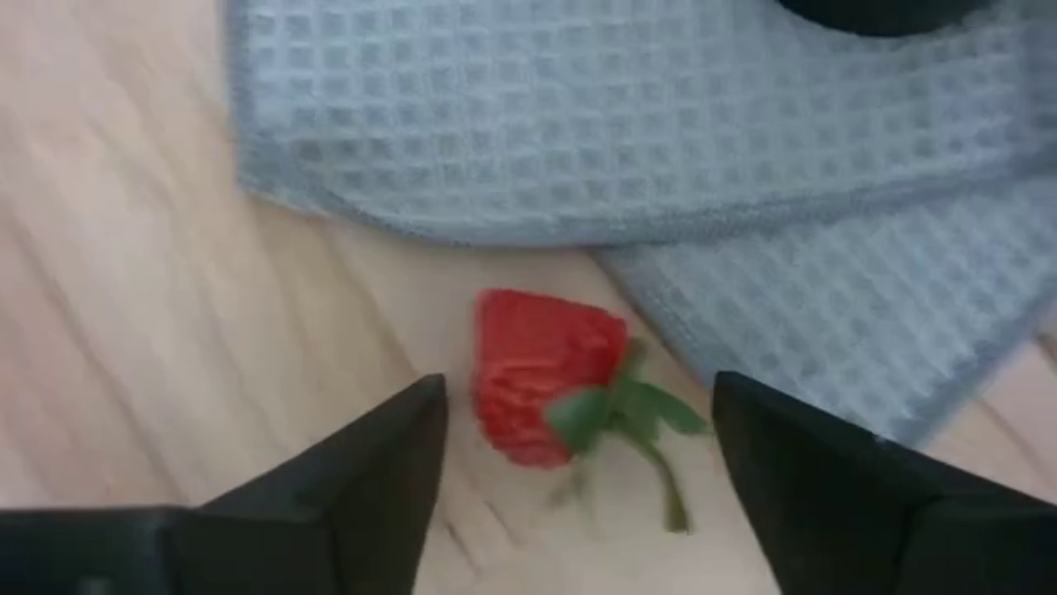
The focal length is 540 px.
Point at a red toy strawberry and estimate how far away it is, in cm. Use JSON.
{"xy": [559, 394], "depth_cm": 8.5}
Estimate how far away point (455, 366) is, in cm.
11.3
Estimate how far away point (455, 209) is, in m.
0.11
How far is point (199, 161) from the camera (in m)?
0.11
